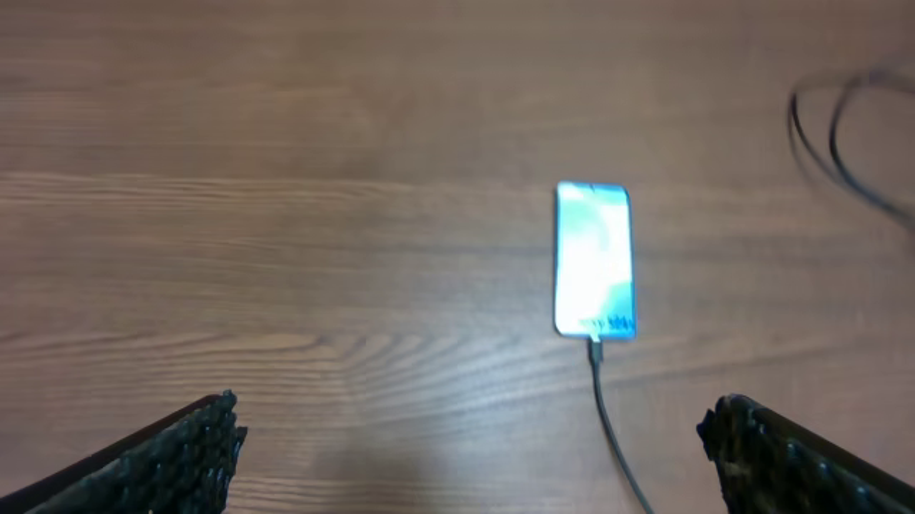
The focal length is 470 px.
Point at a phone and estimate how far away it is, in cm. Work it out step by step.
Position in the image: (595, 284)
Edges: (556, 260), (631, 260)
Size in pixels = 631 − 556 = 75 px
Physical size ≈ 7.4 cm
Distance = focal length × physical size / size in pixels = 470 × 7.4 / 75 = 46.4 cm
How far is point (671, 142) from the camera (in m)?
0.518
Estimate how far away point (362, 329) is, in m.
0.429
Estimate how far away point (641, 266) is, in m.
0.465
